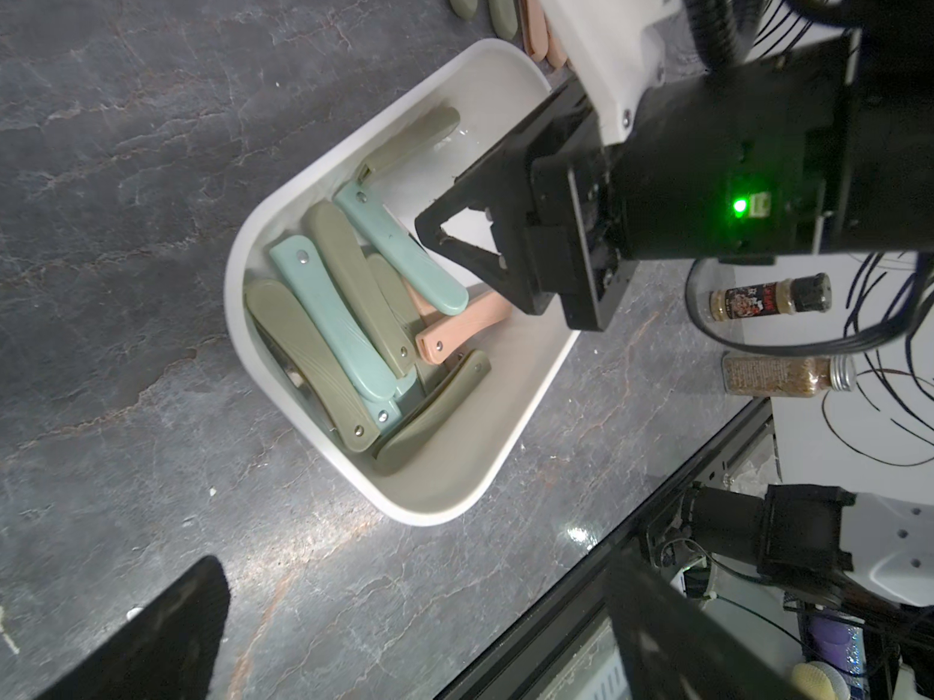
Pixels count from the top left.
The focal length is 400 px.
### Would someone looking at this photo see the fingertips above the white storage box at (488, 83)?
No

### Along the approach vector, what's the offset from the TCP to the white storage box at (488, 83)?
~0.24 m

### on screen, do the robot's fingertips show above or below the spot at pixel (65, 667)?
Above

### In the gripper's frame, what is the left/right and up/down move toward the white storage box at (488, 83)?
Right by 0.05 m; up by 0.11 m

